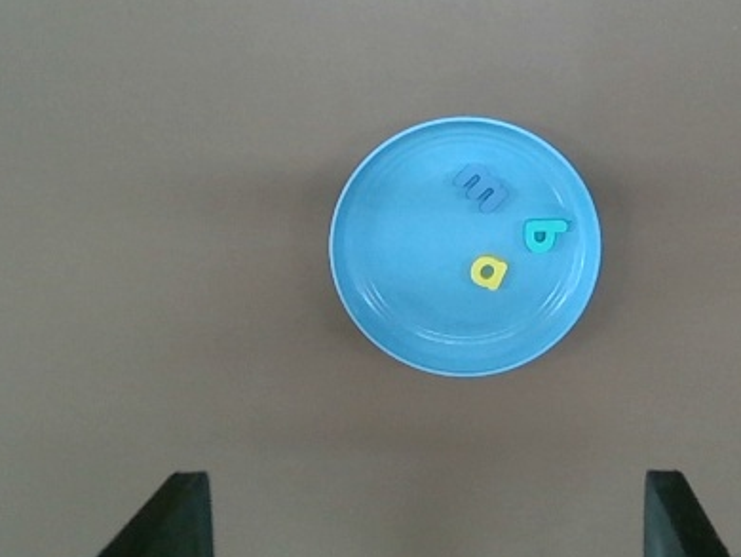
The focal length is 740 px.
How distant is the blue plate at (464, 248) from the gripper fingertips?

Looks like 393 mm.

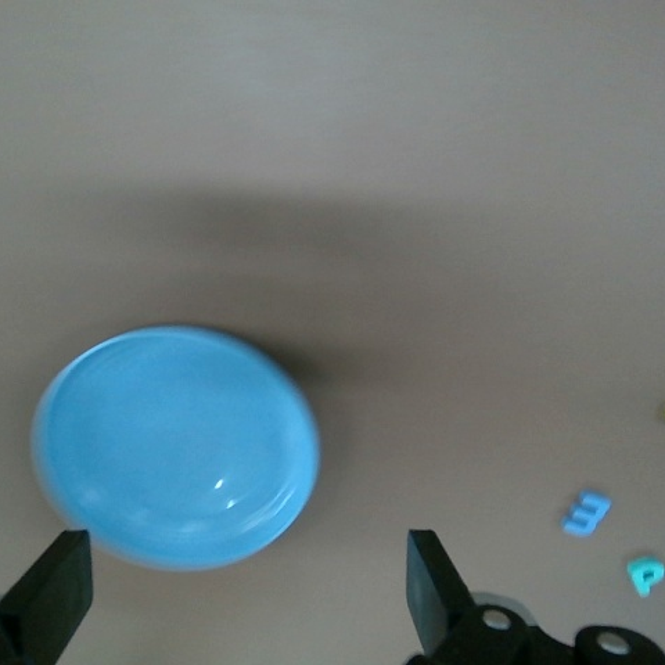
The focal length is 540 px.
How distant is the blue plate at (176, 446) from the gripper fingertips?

Looks like 246 mm.

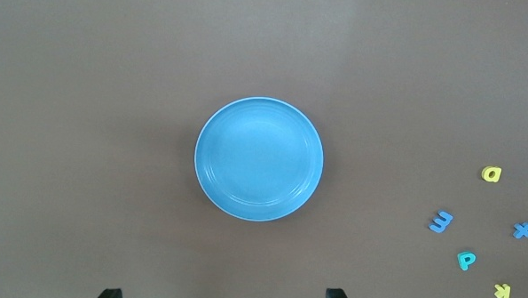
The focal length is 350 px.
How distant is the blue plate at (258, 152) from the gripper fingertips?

Looks like 390 mm.

